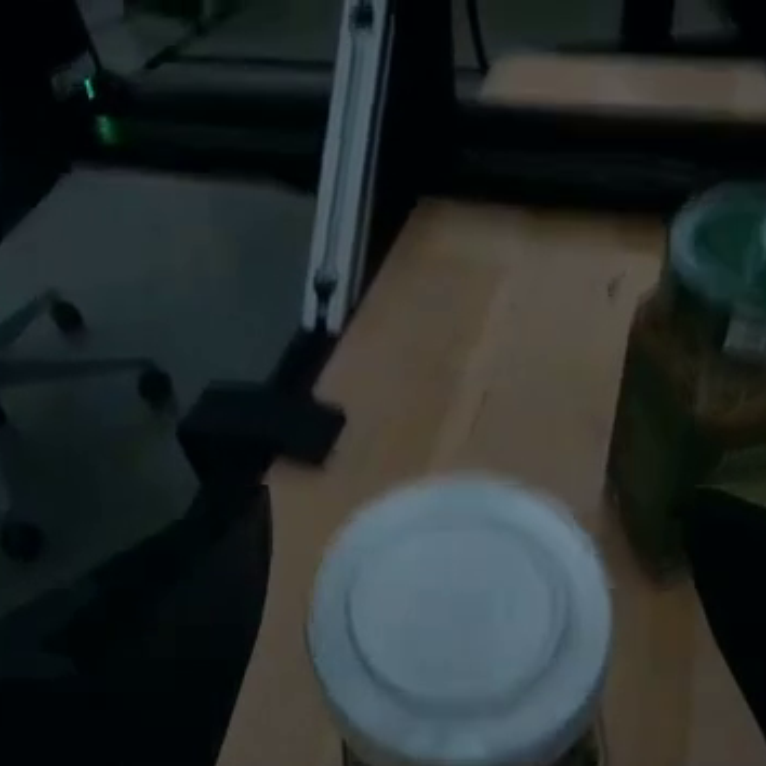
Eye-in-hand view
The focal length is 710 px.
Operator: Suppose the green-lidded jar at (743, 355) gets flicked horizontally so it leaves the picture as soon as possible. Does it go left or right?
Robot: right
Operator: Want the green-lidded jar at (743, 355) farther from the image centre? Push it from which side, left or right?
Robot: left
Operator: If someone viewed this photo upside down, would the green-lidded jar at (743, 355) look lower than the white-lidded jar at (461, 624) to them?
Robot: yes
